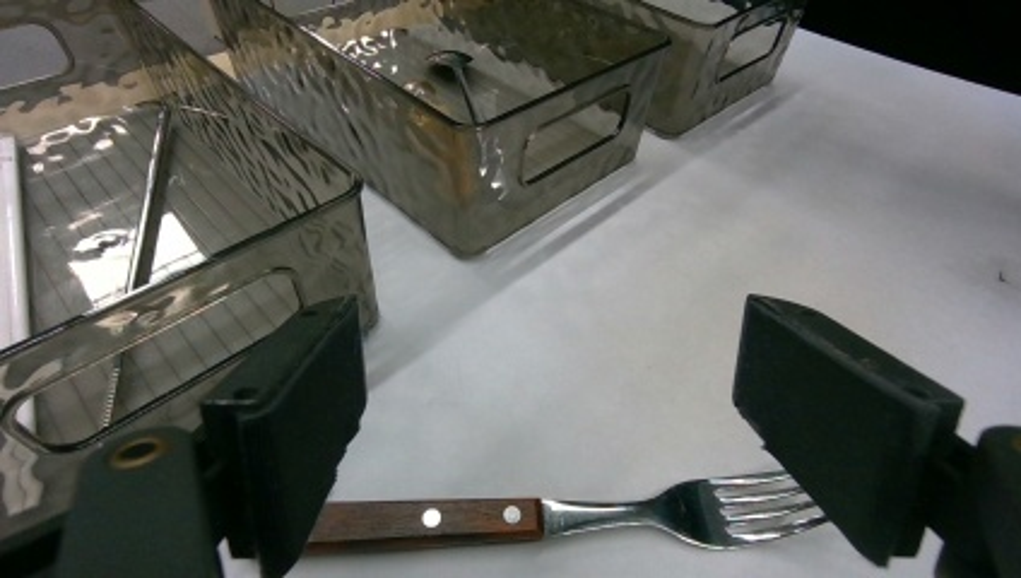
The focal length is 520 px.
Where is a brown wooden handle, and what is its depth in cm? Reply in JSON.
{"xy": [359, 526], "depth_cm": 17.2}
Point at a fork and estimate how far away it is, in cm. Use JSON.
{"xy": [742, 511], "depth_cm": 18.8}
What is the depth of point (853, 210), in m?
0.316
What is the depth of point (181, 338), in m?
0.223
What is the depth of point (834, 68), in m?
0.453
